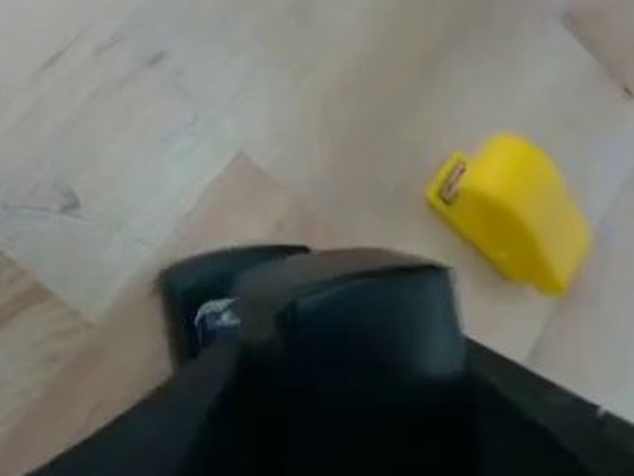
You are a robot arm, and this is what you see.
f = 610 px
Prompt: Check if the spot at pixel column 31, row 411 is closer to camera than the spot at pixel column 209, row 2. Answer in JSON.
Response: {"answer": true}

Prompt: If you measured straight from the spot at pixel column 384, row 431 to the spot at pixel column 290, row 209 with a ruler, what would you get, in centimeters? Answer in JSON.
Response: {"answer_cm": 6.9}

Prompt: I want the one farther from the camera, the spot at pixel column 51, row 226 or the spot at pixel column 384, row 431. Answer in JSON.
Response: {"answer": "spot at pixel column 51, row 226"}

